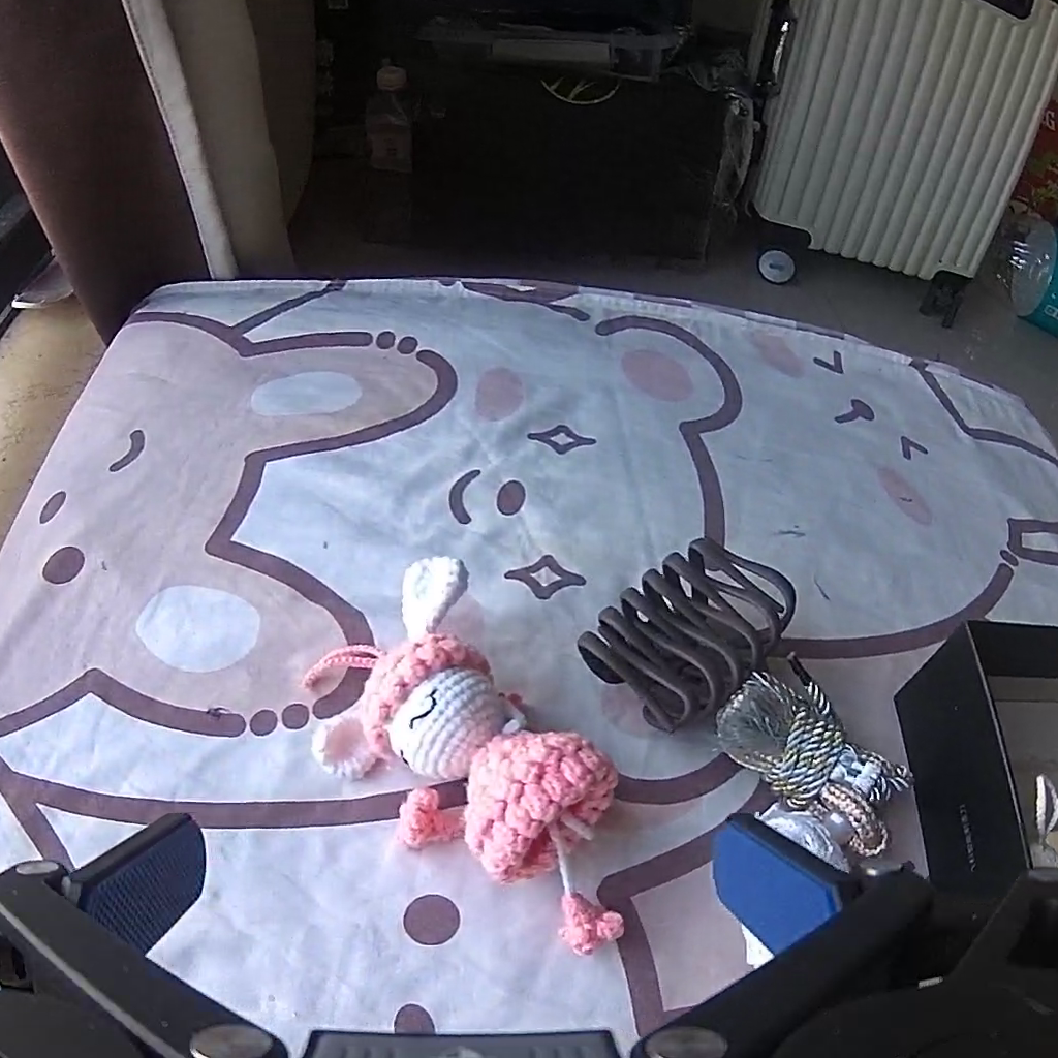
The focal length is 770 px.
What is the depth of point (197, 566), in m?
0.370
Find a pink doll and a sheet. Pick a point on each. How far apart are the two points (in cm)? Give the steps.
Pink doll: pixel (429, 710), depth ≈ 27.7 cm
Sheet: pixel (228, 509), depth ≈ 39.0 cm
Offset across the image ≈ 14.5 cm
Depth offset = 39.0 − 27.7 = 11.3 cm
Total distance = √(offset across the image² + depth offset²) = √(14.5² + 11.3²) = 18.4 cm
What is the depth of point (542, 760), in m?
0.256
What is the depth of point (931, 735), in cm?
30.6
